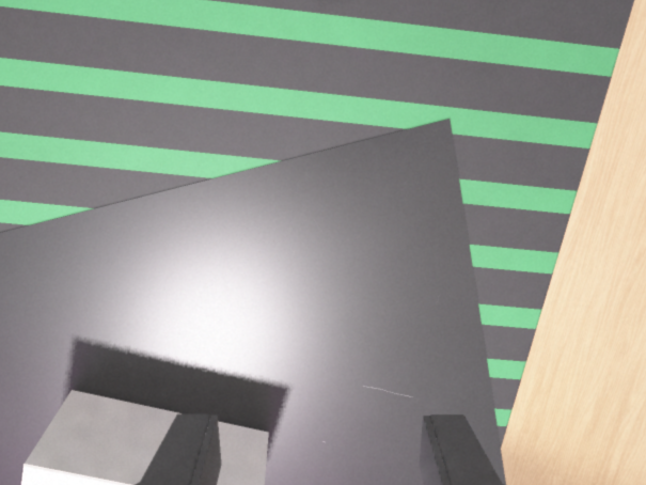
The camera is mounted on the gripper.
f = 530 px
Range to the block near 123,448?
A: 13.7 cm
B: 24.0 cm

B

In this picture, how far from the camera is the spot at pixel 329,241?
A: 15.1 cm
B: 9.5 cm
C: 5.9 cm
D: 24.0 cm

D

Is the gap between the camera and the spot at pixel 14,209 smaller than 10 cm?
A: Yes
B: No

B

Quick one: depth of the spot at pixel 472,420?
A: 106.0 cm
B: 28.0 cm
C: 206.2 cm
D: 54.5 cm

B

